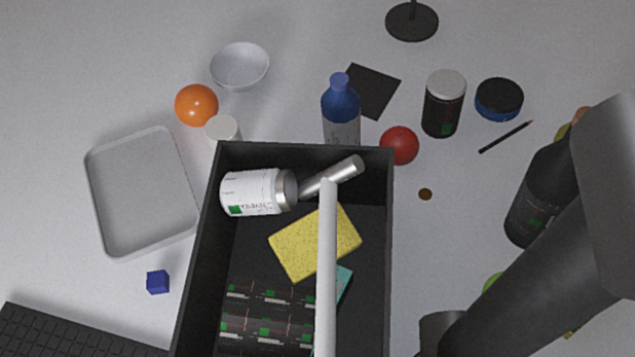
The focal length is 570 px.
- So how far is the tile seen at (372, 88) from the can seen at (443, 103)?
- 19.3 centimeters
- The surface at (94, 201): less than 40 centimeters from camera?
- no
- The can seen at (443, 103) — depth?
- 92.4 centimeters
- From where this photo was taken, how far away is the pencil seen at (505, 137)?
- 99.9 centimeters
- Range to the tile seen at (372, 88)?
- 108.2 centimeters
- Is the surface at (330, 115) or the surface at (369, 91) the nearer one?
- the surface at (330, 115)
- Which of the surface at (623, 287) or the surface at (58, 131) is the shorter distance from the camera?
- the surface at (623, 287)
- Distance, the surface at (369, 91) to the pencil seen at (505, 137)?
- 26.4 centimeters
